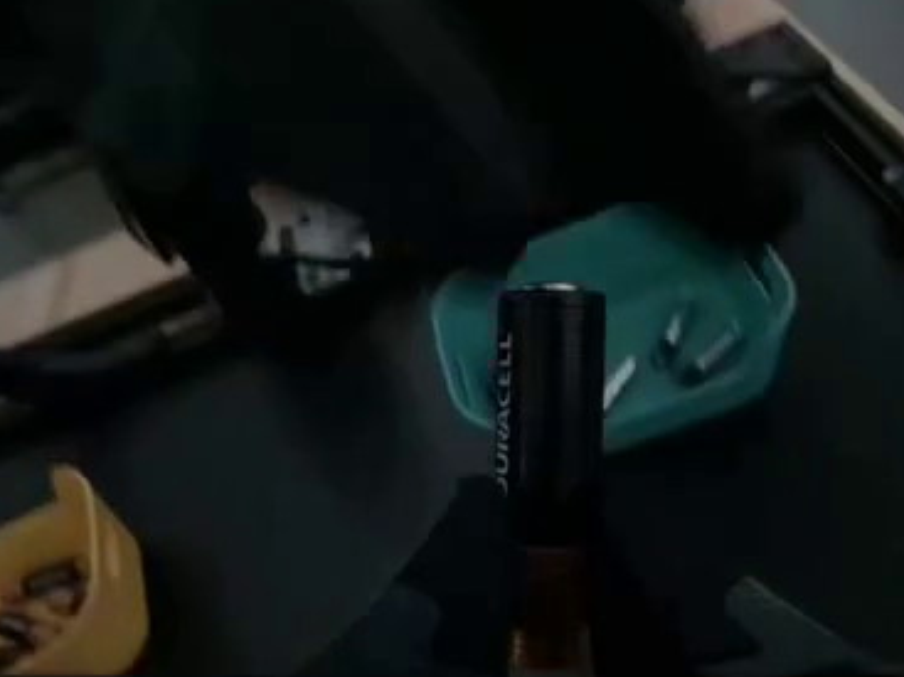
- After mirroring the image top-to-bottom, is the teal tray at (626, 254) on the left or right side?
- right
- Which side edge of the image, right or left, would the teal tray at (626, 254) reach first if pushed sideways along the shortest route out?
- right
